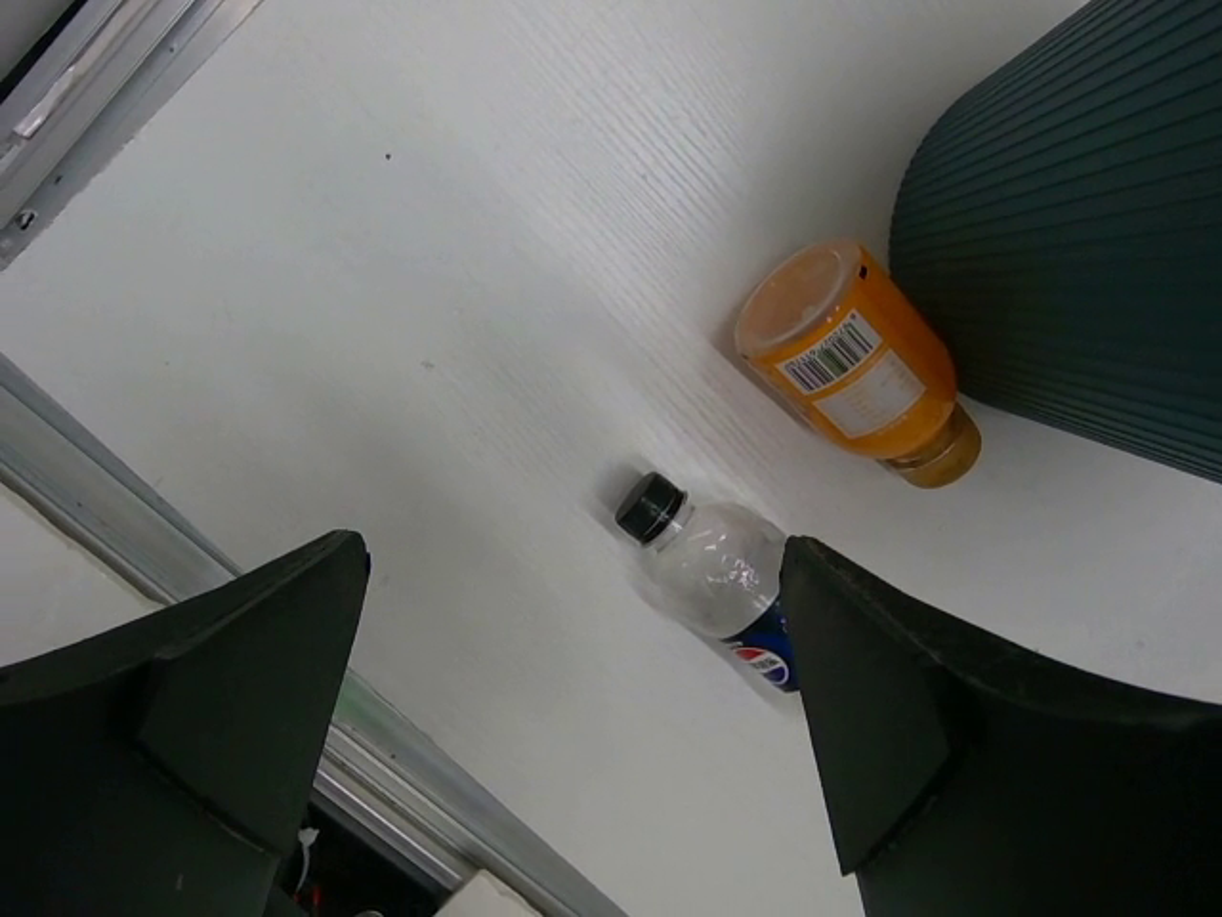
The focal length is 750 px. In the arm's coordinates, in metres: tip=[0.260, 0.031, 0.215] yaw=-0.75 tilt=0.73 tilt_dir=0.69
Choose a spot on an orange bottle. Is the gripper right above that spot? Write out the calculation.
Orange bottle: pixel (829, 333)
Going straight down, the gripper lands at: (539, 428)
Error right in the picture ≈ 0.108 m
Error up in the picture ≈ 0.045 m
Picture right, in the arm's axes = (cos(yaw), sin(yaw)) = (cos(-0.75), sin(-0.75)) = (0.732, -0.682)
Picture up, in the arm's axes = (-sin(yaw), cos(yaw)) = (0.682, 0.732)
Move = error right × picture right + error up × picture up = 0.108 × (0.732, -0.682) + 0.045 × (0.682, 0.732) = (0.110, -0.041) m
Goal = tip + move = (0.260, 0.031) + (0.110, -0.041) = (0.370, -0.010) m
Length of the move = √(0.110² + (-0.041)²) = 0.117 m
Lined up (within 0.02 m)? 0.117 ≥ 0.02, so no
